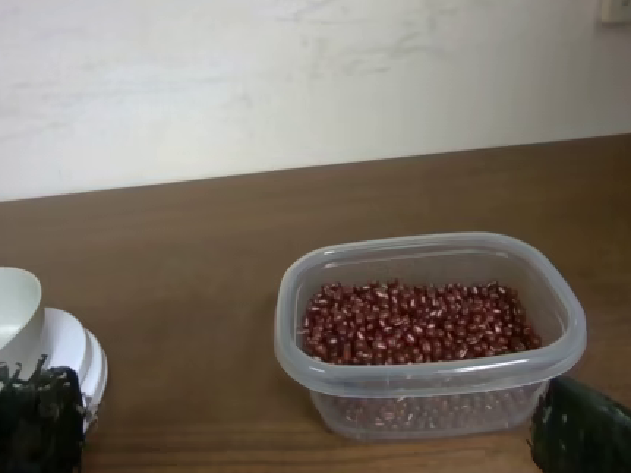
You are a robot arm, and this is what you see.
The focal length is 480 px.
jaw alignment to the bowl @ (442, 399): right by 63 mm and down by 109 mm
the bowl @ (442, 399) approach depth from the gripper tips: 109 mm
